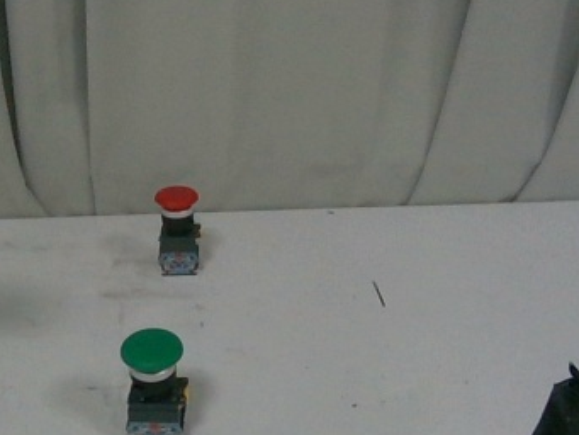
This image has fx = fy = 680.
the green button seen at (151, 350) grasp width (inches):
1.4
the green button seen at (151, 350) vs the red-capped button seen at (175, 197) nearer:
green button
